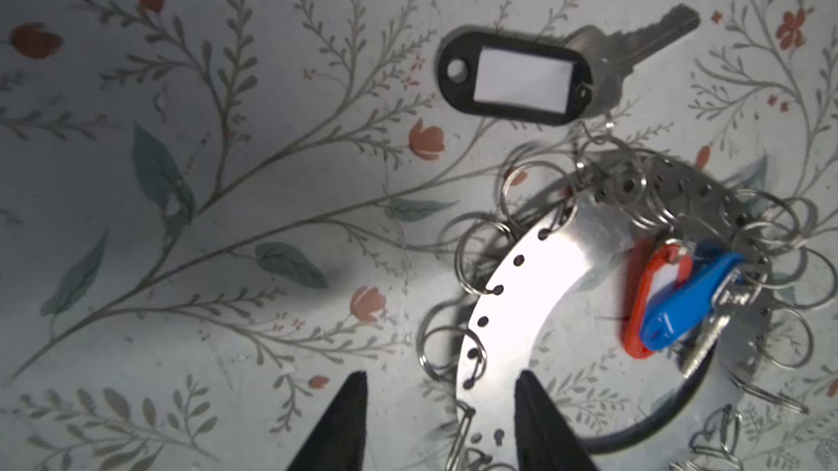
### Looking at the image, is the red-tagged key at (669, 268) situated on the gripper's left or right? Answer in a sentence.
Horizontally, the red-tagged key at (669, 268) is offset from the gripper to the right.

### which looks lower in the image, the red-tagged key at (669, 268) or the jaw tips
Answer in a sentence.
In the image, the jaw tips appear lower than the red-tagged key at (669, 268).

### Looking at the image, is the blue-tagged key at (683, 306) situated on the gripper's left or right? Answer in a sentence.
Horizontally, the blue-tagged key at (683, 306) is offset from the gripper to the right.

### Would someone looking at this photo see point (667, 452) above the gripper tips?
No.

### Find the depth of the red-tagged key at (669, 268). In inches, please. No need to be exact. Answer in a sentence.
From the lens, the red-tagged key at (669, 268) is about 5 inches away.

